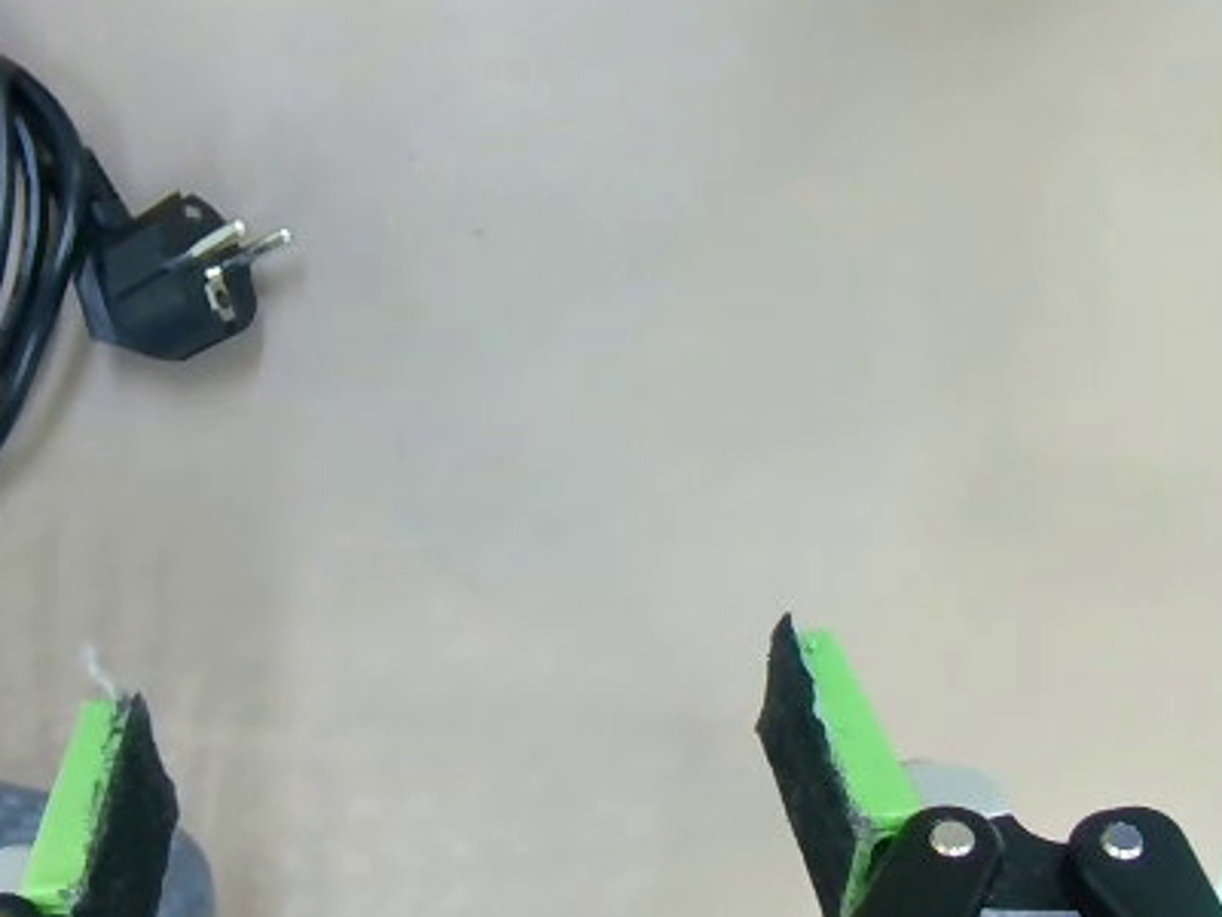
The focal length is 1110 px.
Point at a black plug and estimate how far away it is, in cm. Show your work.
Location: (163, 279)
Edges: (150, 356), (199, 201)
Span in pixels = √((199 - 150)² + (356 - 201)²) = 163 px
True span ≈ 4.0 cm
Depth = focal length × true span / span in pixels = 1110 × 4.0 / 163 = 27.2 cm
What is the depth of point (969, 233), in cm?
27.3
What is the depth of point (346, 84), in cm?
27.9
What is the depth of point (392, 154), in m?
0.279
